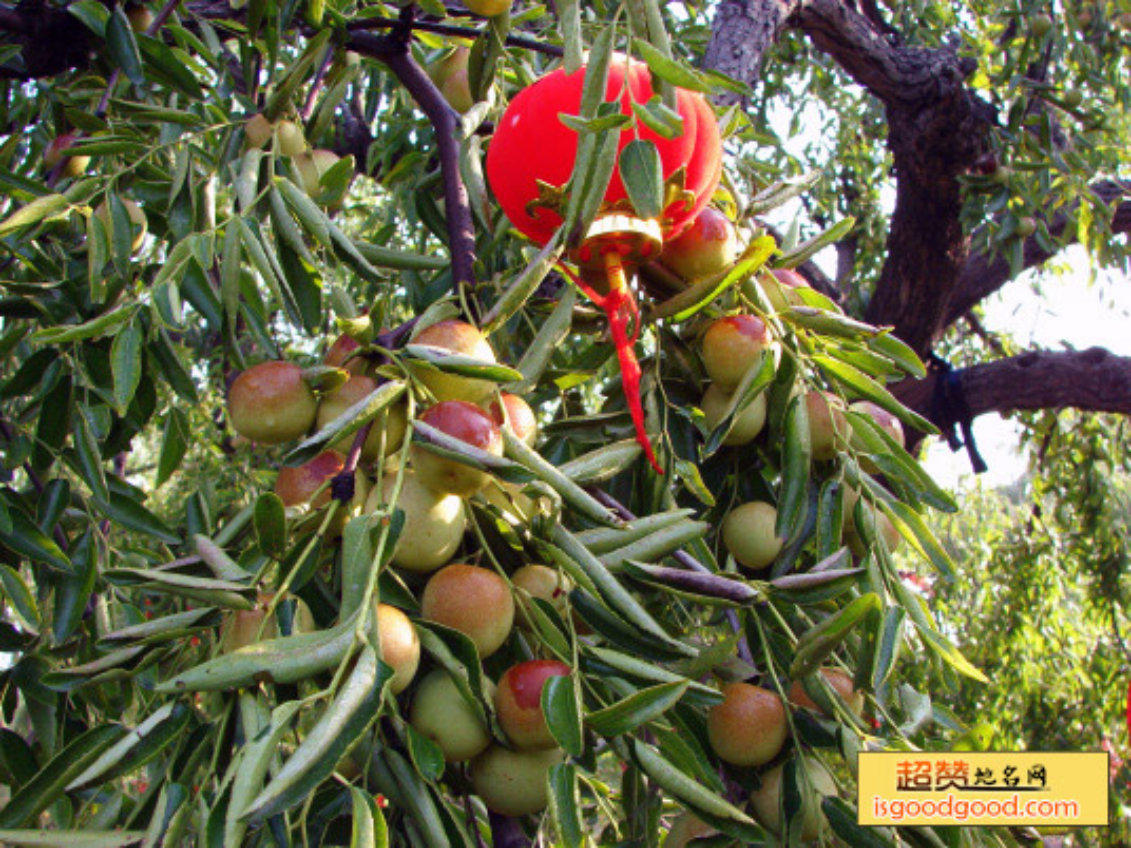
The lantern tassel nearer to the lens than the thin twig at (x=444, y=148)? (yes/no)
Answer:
Yes.
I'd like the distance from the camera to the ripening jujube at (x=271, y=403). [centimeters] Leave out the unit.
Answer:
58.9
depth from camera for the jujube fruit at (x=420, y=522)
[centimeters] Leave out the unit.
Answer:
54.4
